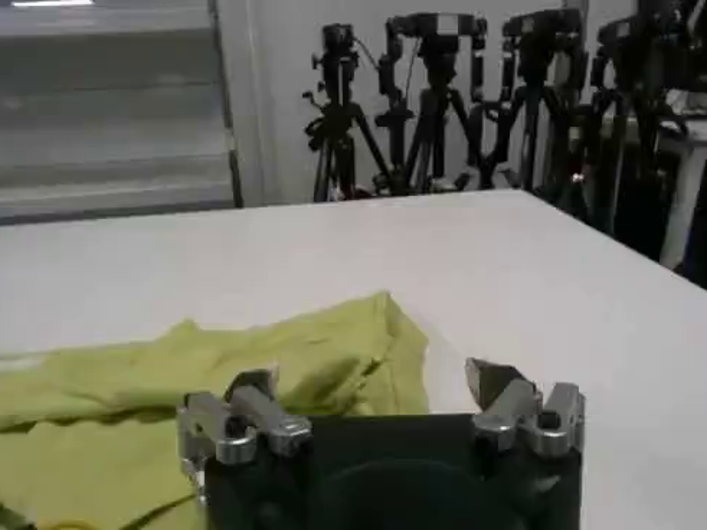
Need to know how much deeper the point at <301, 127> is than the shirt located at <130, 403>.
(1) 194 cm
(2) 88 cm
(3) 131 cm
(3) 131 cm
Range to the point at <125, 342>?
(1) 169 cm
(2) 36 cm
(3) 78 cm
(2) 36 cm
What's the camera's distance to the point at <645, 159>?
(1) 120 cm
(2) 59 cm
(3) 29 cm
(1) 120 cm
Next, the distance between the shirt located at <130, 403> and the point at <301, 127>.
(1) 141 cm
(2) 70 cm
(1) 141 cm
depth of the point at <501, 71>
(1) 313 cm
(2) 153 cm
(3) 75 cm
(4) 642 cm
(2) 153 cm
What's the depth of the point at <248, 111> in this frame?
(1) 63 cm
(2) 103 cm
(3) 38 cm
(2) 103 cm
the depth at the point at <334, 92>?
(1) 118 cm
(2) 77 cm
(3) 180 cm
(1) 118 cm
